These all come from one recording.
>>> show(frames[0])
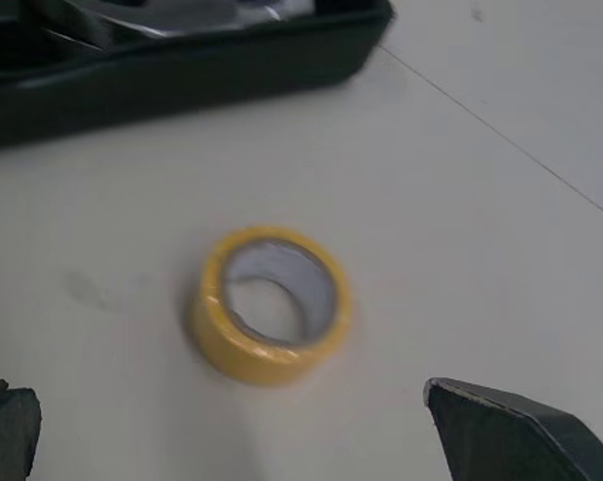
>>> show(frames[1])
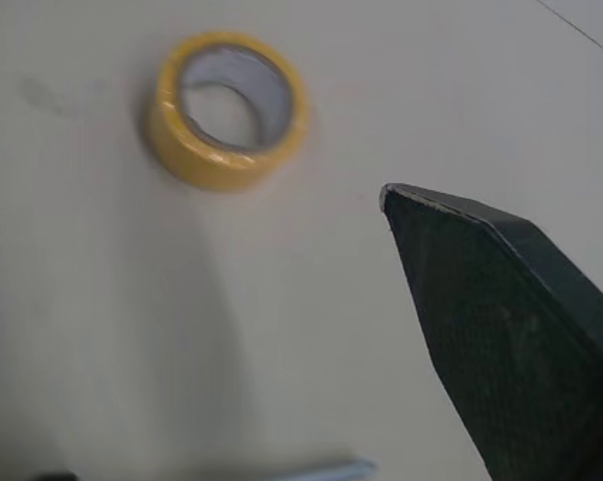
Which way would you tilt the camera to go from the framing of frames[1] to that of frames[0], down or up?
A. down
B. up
B
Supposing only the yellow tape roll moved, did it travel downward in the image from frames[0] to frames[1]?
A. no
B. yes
A
